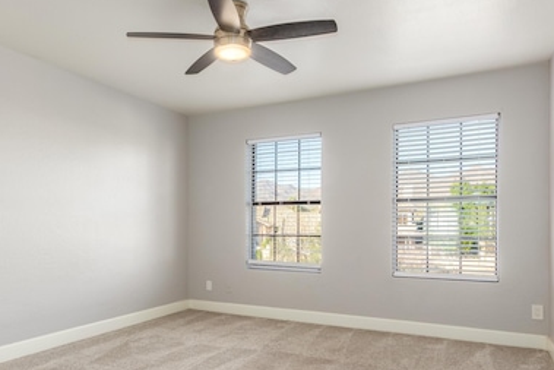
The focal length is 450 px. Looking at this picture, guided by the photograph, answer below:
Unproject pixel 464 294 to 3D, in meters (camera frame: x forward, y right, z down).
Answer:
(4.57, 1.85, 1.11)

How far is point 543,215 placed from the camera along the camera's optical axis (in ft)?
14.3

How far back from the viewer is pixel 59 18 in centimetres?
326

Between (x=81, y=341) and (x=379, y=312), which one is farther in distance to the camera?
(x=379, y=312)

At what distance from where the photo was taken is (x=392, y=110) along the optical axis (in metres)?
5.05

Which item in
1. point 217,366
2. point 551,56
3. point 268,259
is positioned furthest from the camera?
point 268,259

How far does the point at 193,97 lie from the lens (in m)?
5.26

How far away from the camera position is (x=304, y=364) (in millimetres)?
3591

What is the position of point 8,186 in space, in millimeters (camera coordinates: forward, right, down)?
(3622, -2299, 11)

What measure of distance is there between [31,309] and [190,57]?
2.67m

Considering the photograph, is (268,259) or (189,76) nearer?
(189,76)

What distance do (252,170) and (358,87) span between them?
5.48ft

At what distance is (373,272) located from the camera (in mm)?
4947

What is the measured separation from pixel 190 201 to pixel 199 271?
96 cm

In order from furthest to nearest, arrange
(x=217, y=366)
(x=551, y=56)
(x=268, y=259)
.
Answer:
(x=268, y=259), (x=551, y=56), (x=217, y=366)

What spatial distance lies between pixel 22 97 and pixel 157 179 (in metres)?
1.95

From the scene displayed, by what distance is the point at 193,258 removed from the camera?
5.93m

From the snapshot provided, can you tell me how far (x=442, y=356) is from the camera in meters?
3.92

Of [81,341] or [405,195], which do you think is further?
[405,195]

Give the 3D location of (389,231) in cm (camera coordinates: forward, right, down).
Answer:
(494, 119, 52)

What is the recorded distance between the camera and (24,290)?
3.68m

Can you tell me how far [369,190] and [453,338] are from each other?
5.69ft

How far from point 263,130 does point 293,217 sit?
1.14 metres
